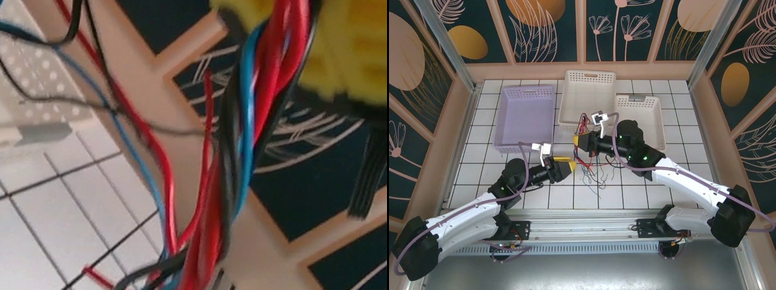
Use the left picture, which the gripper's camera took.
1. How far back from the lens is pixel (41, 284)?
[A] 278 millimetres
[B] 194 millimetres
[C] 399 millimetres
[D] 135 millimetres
C
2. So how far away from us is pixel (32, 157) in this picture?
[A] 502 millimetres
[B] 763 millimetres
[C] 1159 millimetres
A
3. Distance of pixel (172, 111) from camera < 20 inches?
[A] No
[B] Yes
A
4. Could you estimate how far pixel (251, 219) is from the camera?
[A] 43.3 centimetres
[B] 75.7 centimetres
B
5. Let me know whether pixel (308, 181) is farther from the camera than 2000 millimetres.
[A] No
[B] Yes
A
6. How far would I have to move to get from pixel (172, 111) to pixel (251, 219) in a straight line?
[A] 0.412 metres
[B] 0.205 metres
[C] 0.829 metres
B
